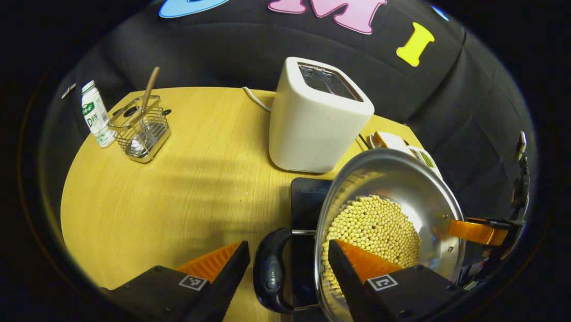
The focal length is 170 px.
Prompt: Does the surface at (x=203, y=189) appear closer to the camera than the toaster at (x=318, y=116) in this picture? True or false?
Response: False.

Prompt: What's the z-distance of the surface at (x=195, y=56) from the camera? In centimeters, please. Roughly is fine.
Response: 38cm.

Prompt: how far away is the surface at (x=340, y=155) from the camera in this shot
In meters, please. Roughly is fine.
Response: 0.26m.

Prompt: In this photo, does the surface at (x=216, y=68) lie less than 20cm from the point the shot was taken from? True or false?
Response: False.

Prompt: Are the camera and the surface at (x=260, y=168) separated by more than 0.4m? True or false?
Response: False.

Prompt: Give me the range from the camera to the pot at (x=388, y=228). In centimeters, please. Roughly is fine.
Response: 19cm.

